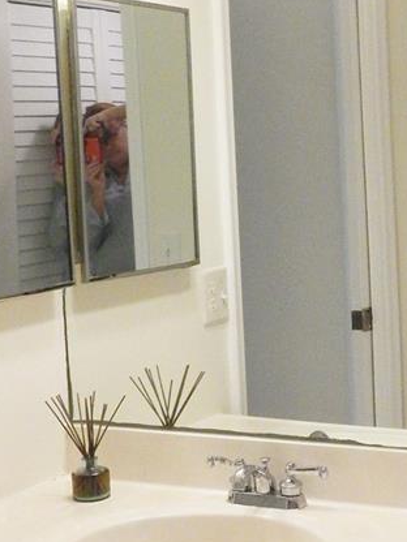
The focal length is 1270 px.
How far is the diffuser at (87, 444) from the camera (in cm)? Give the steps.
Edge pixels: (83, 395), (83, 503)
Actual size ≈ 19.8 cm
Apparent size = 503 - 395 = 108 px
Distance from the camera = focal length × actual size / apparent size = 1270 × 19.8 / 108 = 232.8 cm
